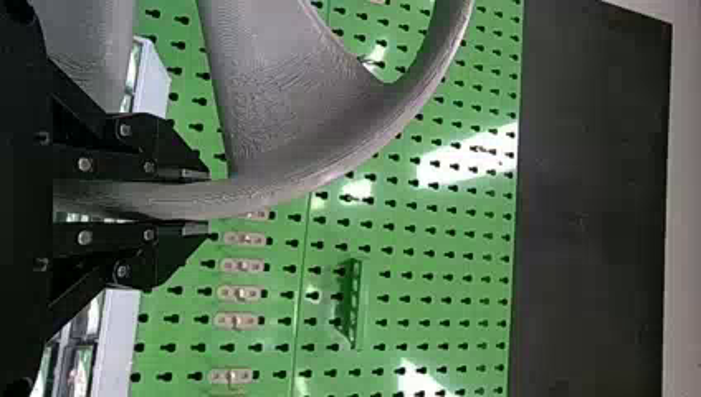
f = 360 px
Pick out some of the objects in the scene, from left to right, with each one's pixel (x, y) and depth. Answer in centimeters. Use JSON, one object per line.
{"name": "green metal bracket", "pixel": [351, 311], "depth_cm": 68.0}
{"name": "green pegboard", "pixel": [392, 278], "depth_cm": 75.0}
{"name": "black panel", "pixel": [587, 321], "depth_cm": 97.8}

